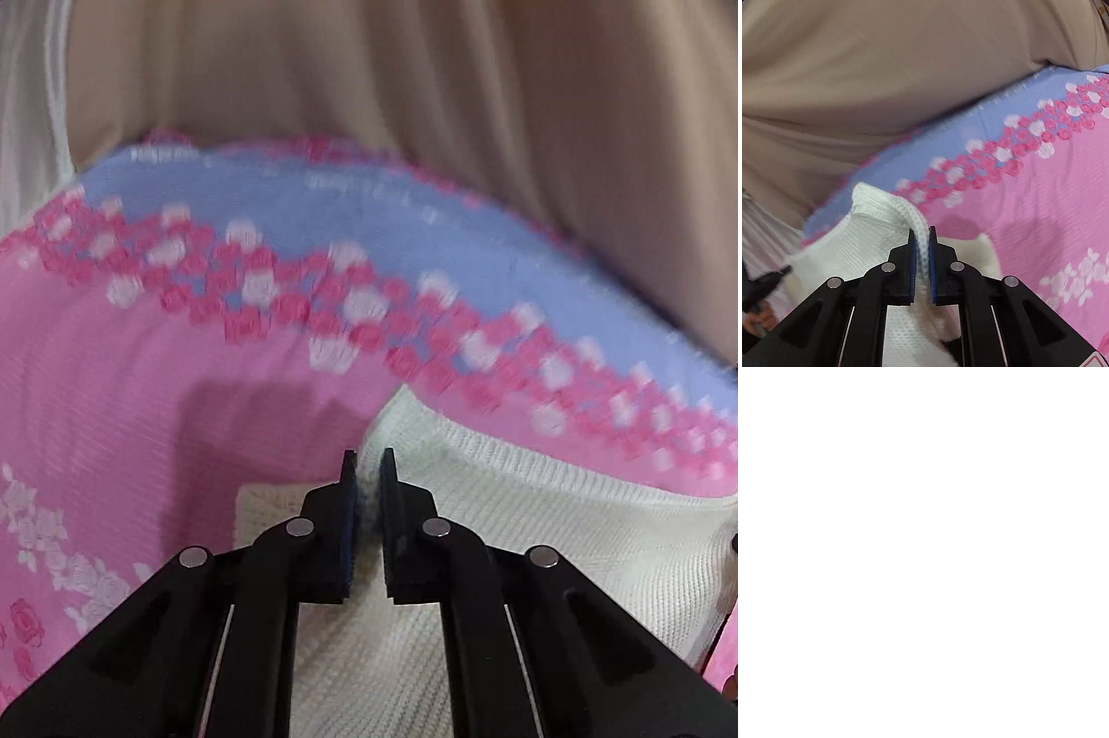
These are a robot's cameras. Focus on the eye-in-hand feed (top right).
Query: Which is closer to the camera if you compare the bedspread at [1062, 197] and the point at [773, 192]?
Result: The bedspread at [1062, 197] is in front.
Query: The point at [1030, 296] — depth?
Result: Estimated at 5.0 cm.
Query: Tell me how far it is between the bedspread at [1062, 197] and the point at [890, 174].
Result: ~41.7 cm
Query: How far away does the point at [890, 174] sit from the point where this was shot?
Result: Its depth is about 48.4 cm.
